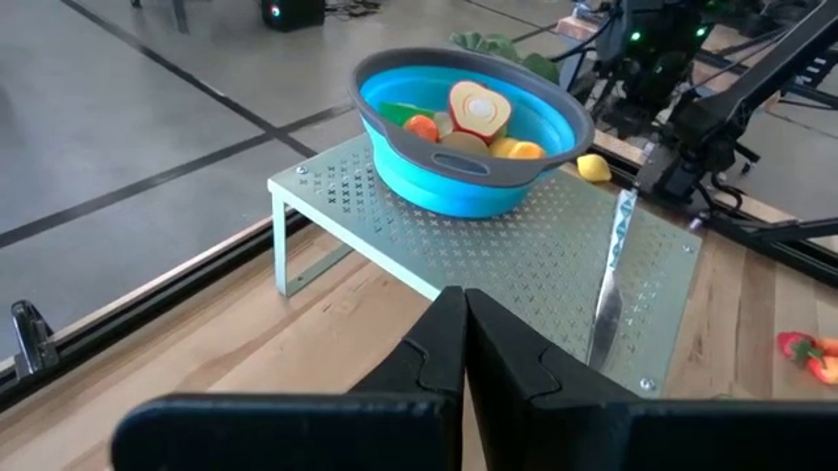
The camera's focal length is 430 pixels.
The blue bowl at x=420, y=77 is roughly 14.7 cm across.
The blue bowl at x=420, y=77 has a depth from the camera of 39.8 cm.
